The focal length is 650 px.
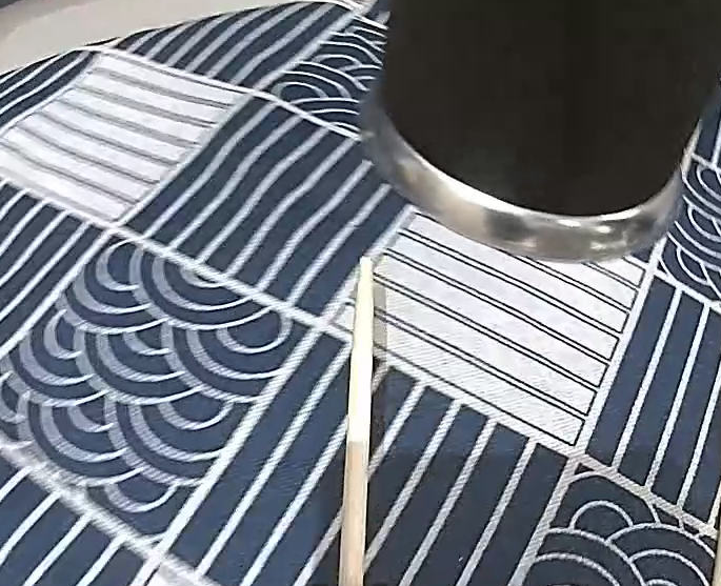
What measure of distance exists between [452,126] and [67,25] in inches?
9.30

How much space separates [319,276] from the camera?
0.608ft

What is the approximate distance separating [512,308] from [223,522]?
99mm

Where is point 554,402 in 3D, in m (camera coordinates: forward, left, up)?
(0.166, -0.052, -0.028)

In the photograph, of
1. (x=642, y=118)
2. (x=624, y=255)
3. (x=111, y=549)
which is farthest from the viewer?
(x=624, y=255)

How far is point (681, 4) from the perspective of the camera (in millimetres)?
131

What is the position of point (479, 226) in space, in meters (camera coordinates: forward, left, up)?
(0.195, -0.036, 0.021)

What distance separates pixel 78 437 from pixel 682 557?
0.160m

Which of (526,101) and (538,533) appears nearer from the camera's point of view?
(538,533)

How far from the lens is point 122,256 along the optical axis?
188 mm

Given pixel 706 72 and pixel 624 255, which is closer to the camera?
pixel 706 72

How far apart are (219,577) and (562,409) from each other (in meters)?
0.097

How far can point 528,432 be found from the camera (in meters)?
0.160

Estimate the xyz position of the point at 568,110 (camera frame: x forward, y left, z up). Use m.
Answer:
(0.162, -0.054, 0.050)

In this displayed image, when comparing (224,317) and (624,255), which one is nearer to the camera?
(224,317)

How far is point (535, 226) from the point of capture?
19.1 cm

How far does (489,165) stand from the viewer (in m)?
0.186

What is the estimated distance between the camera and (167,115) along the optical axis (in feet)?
0.742

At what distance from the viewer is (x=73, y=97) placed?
0.767ft

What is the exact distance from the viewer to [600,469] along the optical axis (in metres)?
0.155

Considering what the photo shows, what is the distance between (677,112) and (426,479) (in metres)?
0.124

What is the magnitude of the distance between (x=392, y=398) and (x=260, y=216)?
72 mm

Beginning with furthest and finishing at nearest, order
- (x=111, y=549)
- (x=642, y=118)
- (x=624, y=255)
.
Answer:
1. (x=624, y=255)
2. (x=642, y=118)
3. (x=111, y=549)
